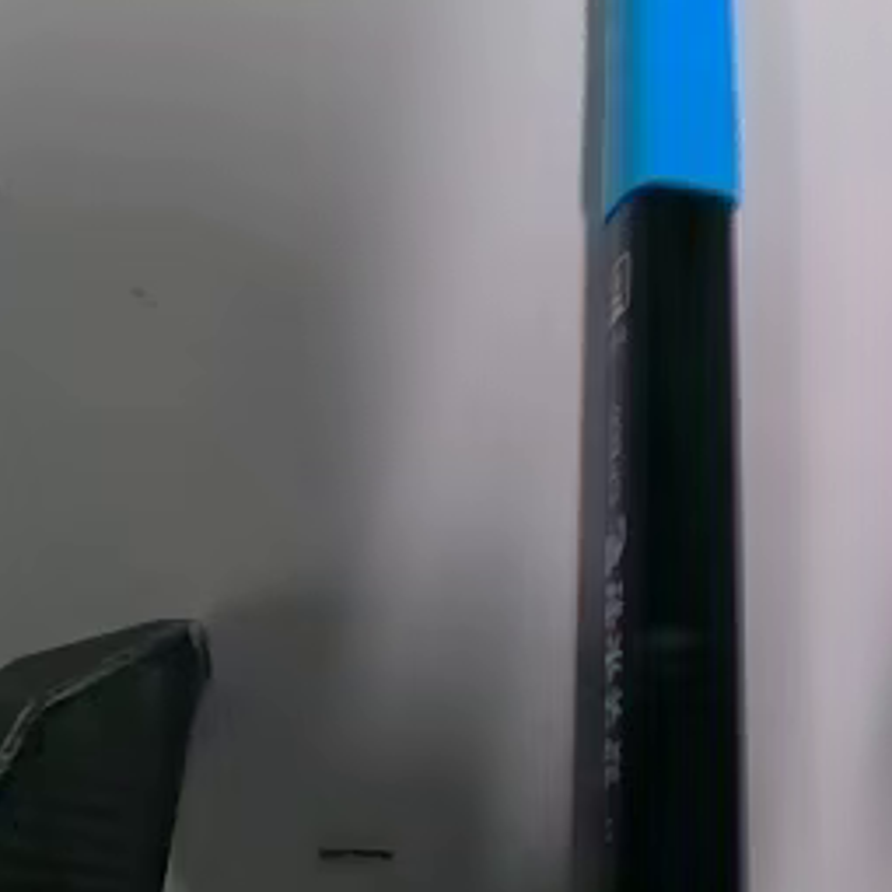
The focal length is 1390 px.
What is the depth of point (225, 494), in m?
0.11
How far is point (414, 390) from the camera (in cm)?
11.4
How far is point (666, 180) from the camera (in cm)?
10.4
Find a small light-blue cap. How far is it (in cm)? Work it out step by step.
Location: (673, 78)
Opposite edges: (605, 39), (731, 34)
Size in pixels = sqrt((731 - 605)**2 + (39 - 34)**2) = 126 px
True size ~ 1.0 cm
Distance from the camera = focal length * true size / size in pixels = 1390 * 1.0 / 126 = 11.0 cm
